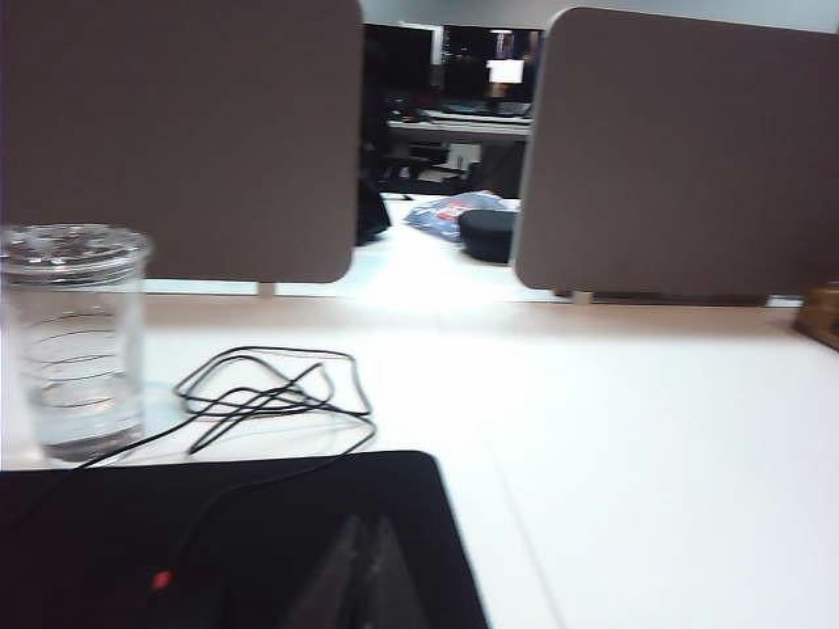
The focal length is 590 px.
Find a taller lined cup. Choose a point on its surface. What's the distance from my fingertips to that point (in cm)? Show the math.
Where the fingertips would meet: pixel (371, 544), depth ≈ 9.6 cm
Taller lined cup: pixel (72, 342), depth ≈ 36.2 cm
Forward = object depth - fingertip depth = 36.2 - 9.6 = 26.6 cm
Right of the fingertips ≈ -20.5 cm
Down from the fingertips ≈ -1.9 cm
Total distance = √(forward² + right² + down²) = √(26.6² + (-20.5)² + (-1.9)²) = 33.6 cm
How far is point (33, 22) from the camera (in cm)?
56.9
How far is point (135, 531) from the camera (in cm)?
34.2
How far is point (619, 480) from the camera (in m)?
0.43
